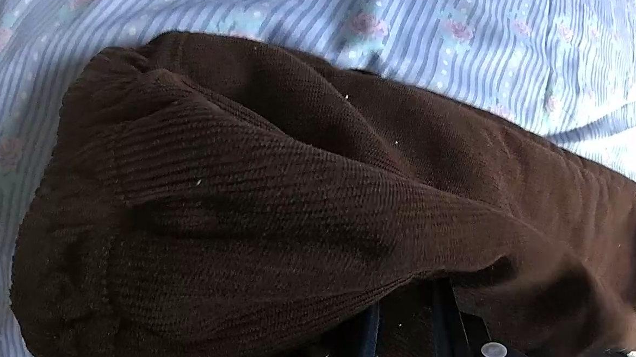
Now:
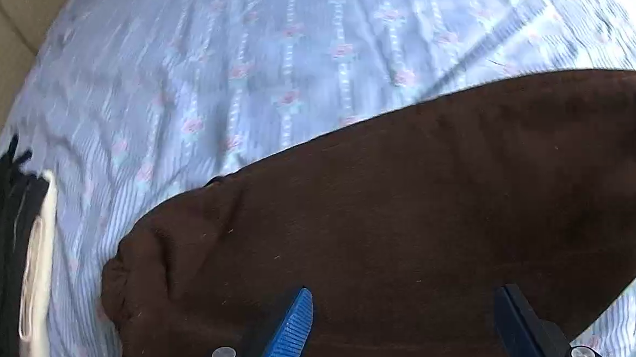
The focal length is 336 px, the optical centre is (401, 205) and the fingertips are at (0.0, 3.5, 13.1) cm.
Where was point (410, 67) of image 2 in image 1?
[562, 100]
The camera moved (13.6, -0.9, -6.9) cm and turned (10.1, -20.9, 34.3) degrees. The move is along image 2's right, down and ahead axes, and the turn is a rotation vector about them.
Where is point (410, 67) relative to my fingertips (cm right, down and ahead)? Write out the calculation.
In image 1: (562, 100)
Lens distortion: noticeable, but triangulation still works here
With the camera's turn undone = (562, 100) rotated by (-10.1, 20.9, -34.3) degrees = (629, 21)
Parallax in x = 629 - 410 = 219 px
Pixels from centre = 629 - 401 = 228 px
Depth = (focal length × move right - pixels from centre × move ahead) / parallax = (336 × 13.6 - 228 × (-6.9)) / 219 = (4569.6 - (-1573.2)) / 219 = 6142.8 / 219 = 28.0 cm
Right of the camera ≈ 0.8 cm
Down from the camera ≈ -12.3 cm
Offset = (right, down, depth) - fingertips = (0.8, -12.3, 28.0) - (0.0, 3.5, 13.1) = (0.8, -15.8, 14.9) cm
Between the fingers? no
